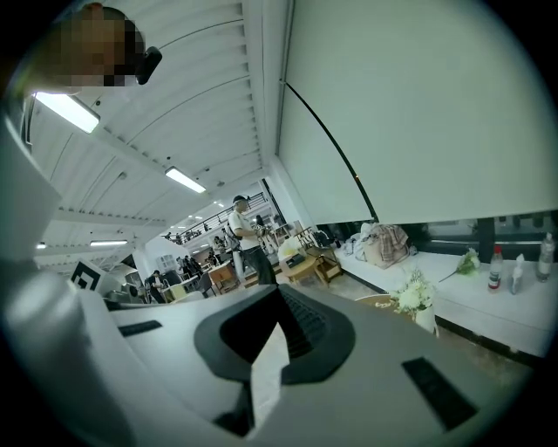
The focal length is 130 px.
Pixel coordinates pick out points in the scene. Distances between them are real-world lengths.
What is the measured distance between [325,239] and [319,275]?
1.711 ft

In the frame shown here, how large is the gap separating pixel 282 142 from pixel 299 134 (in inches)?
30.81

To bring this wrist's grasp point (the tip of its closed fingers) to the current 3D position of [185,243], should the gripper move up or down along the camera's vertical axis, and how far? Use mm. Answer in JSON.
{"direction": "down", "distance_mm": 831}

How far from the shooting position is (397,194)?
73.8cm

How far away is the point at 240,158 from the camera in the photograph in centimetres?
295.8

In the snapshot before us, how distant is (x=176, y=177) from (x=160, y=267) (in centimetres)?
411.4

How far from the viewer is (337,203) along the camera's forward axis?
5.163 ft

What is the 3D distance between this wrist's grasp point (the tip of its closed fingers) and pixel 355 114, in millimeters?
1176

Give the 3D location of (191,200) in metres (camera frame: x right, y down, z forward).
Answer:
(-2.624, -0.590, 3.539)

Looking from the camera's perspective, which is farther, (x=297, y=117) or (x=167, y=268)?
(x=167, y=268)

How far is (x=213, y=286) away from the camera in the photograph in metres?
3.477

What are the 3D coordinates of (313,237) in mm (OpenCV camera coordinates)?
(512, 248, 1844)

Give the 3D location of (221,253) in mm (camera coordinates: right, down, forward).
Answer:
(-2011, 1195, 4344)

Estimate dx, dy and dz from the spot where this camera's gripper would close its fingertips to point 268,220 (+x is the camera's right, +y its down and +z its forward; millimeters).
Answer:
(-321, -31, 4644)

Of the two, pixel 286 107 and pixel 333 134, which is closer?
pixel 333 134

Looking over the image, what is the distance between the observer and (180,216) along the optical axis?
372.5cm

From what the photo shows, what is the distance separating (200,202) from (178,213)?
2.975ft

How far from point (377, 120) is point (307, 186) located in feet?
5.398

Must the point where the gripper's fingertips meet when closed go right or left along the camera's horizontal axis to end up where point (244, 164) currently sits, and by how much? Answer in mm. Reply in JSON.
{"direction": "left", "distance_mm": 886}

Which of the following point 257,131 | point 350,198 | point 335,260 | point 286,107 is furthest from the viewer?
point 257,131

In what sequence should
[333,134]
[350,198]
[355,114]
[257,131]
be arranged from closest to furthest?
[355,114]
[333,134]
[350,198]
[257,131]

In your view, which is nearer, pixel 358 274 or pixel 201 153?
pixel 358 274

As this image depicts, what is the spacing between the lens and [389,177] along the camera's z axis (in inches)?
29.38

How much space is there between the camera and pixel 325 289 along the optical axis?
5.597ft

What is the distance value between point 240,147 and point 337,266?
296.4cm

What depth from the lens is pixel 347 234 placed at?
1.873 metres

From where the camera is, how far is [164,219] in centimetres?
359.6
